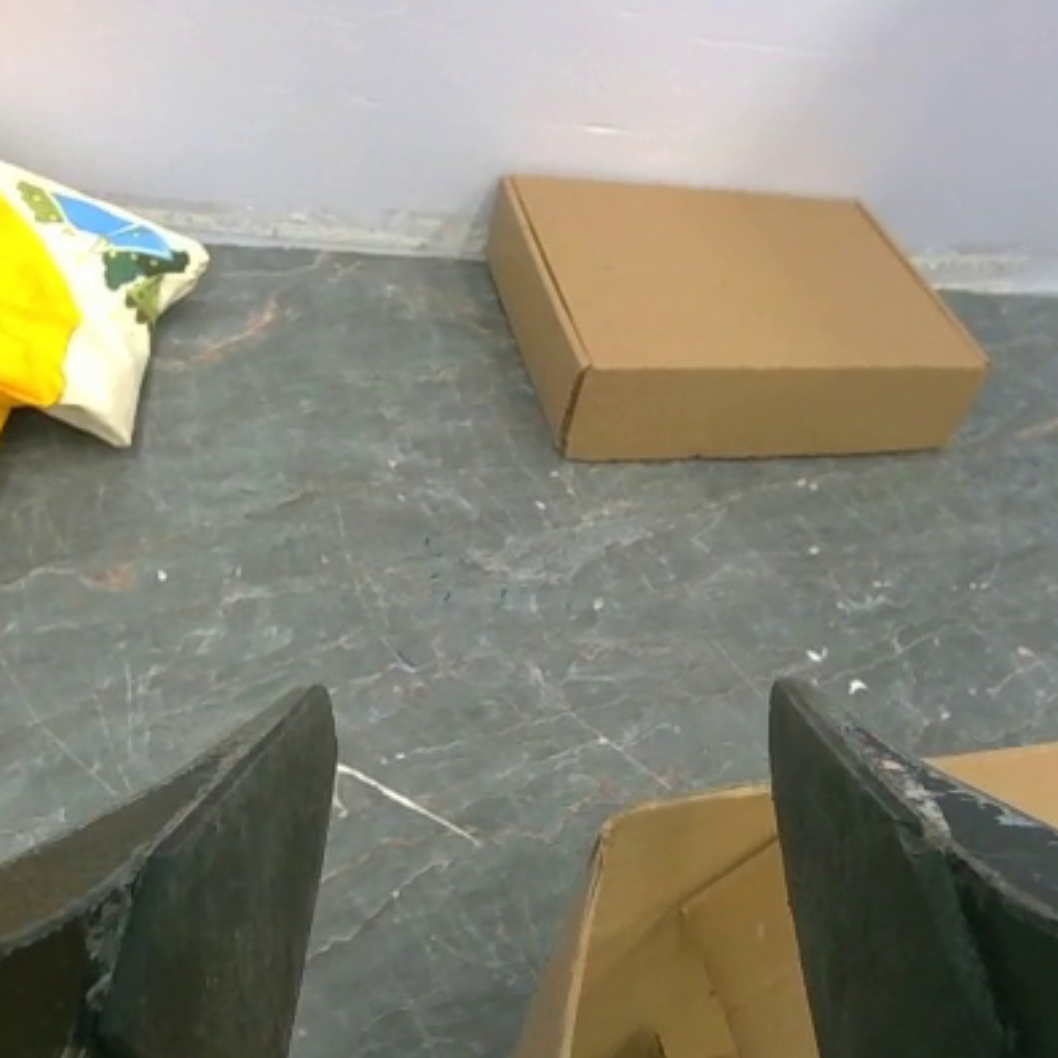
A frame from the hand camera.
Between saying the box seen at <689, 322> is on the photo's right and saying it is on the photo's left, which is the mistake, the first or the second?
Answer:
the second
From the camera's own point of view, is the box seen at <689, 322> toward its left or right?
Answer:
right
